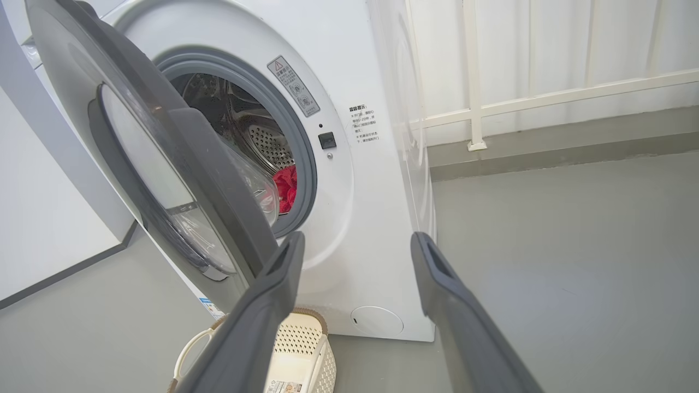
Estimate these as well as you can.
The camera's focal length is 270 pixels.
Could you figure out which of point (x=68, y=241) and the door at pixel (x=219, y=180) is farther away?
The farther one is point (x=68, y=241).
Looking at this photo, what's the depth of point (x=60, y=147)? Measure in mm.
1191 millimeters or so.
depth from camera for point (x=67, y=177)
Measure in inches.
Point (x=67, y=177) sits about 46.5 inches away.
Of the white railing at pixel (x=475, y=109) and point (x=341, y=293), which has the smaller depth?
point (x=341, y=293)
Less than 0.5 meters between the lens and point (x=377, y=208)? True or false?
true
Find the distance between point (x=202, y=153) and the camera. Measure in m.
It's roughly 0.189 meters from the lens.
